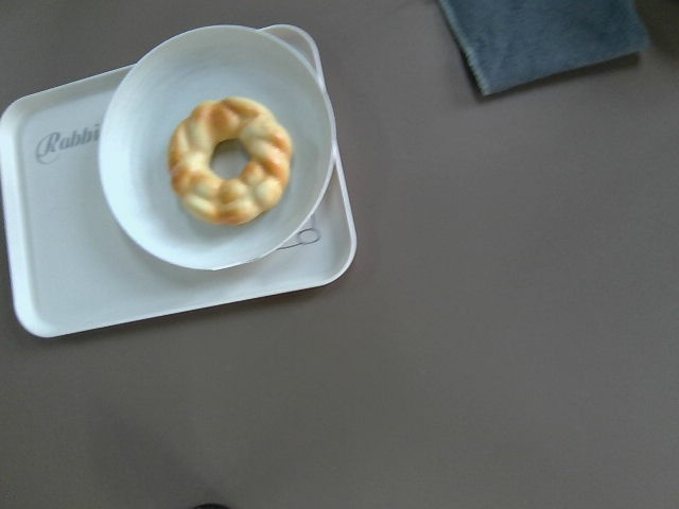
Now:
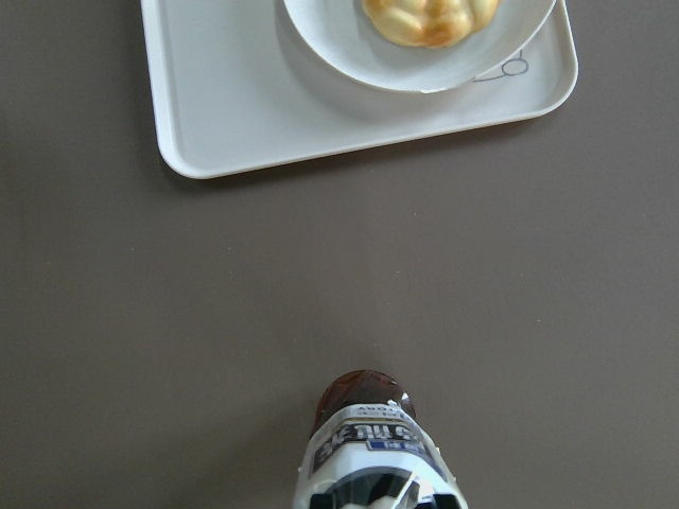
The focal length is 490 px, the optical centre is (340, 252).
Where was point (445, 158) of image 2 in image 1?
[252, 318]
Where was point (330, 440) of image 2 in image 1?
out of view
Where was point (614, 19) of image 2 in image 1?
[395, 190]
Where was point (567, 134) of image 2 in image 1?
[353, 296]
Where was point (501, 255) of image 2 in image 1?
[298, 407]
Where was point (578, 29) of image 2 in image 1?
[363, 199]
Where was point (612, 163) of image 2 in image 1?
[392, 324]
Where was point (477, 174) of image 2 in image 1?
[279, 333]
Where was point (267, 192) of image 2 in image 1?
[108, 347]
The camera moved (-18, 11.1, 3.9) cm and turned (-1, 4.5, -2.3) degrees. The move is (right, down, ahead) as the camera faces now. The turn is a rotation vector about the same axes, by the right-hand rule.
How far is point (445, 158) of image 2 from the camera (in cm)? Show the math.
In image 1: (252, 318)
Lens distortion: small
With the camera's turn undone = (252, 318) rotated by (1, -4.5, 2.3) degrees = (209, 306)
Parallax in x = 209 - 445 = -236 px
Pixels from centre = 209 - 340 = -131 px
Depth = (focal length * move right - pixels from centre * move ahead) / parallax = (490 * (-18) - (-131) * 3.9) / (-236) = (-8820 - (-510.9)) / (-236) = -8309.1 / (-236) = 35.2 cm
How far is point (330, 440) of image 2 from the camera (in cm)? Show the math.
In image 1: out of view, so can't triangulate
Estimated depth ~ 22.5 cm
